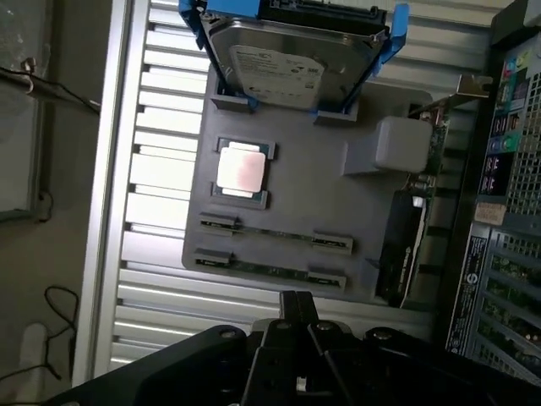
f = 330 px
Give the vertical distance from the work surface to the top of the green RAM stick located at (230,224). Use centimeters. 3 cm
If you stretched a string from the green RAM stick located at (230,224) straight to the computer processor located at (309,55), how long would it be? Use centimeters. 16 cm
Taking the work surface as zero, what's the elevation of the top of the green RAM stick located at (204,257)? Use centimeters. 3 cm
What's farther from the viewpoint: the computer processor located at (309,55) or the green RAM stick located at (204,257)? the green RAM stick
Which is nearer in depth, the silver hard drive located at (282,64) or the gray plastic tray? the silver hard drive
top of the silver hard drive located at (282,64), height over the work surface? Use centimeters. 15 cm
